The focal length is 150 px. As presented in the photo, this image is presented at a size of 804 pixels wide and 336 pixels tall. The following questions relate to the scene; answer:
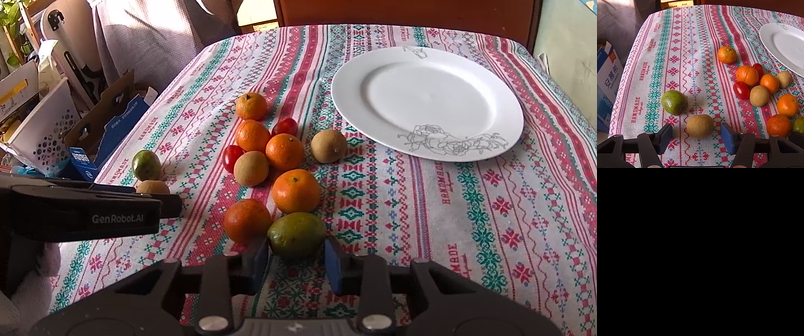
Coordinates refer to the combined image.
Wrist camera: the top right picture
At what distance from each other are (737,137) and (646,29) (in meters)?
0.32

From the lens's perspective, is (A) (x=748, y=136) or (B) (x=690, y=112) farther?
(B) (x=690, y=112)

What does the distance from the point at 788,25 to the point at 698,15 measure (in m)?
0.25

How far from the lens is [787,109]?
0.16 m

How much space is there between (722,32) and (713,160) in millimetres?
258

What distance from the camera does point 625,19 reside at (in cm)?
42.9

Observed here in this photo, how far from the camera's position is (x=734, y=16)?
13.91 inches

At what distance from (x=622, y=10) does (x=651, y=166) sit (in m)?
0.51

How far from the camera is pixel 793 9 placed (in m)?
0.37

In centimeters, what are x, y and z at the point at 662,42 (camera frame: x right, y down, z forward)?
(-7.6, -8.6, 28.0)

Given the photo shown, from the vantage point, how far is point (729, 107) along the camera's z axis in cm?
18.7

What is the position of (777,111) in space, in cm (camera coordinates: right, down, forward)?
(10.8, 3.7, 18.1)

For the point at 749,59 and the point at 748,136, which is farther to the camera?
the point at 749,59

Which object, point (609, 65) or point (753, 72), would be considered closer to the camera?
point (753, 72)

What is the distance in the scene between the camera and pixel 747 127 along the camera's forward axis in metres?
0.17

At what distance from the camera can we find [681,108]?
16.5 cm

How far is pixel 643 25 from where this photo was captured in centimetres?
33.2
